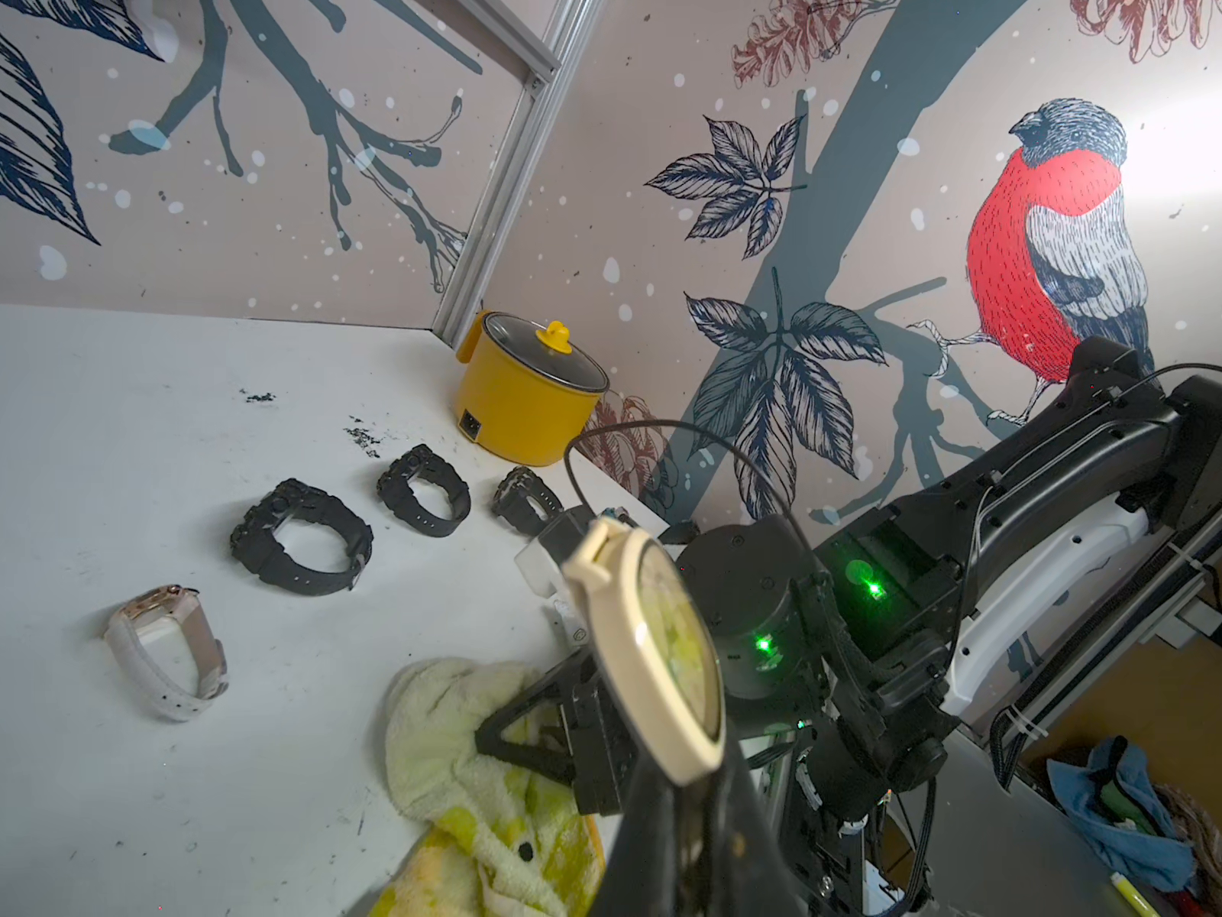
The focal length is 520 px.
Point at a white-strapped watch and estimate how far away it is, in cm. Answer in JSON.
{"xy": [173, 603], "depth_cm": 29.1}
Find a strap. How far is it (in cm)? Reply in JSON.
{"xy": [423, 466], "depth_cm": 47.9}
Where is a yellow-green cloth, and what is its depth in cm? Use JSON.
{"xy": [489, 807], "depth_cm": 28.2}
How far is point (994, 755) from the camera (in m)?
0.681
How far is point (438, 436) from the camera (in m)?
0.599
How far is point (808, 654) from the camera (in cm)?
25.3
